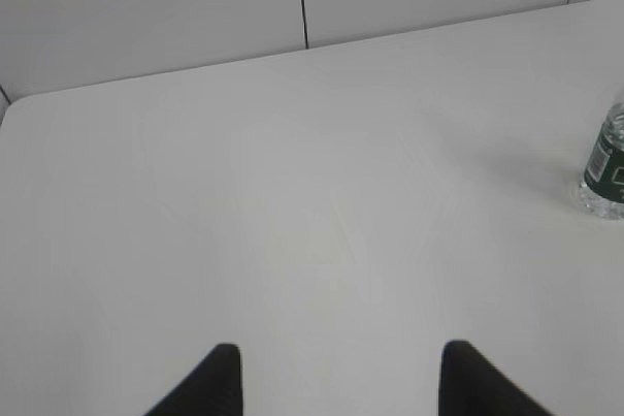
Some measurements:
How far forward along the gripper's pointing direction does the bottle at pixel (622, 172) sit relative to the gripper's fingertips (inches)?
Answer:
11.9 in
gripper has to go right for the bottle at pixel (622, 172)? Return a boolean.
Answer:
true
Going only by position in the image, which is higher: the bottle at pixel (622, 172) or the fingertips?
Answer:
the bottle at pixel (622, 172)
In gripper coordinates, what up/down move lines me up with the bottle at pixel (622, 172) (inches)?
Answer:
down 1.1 in
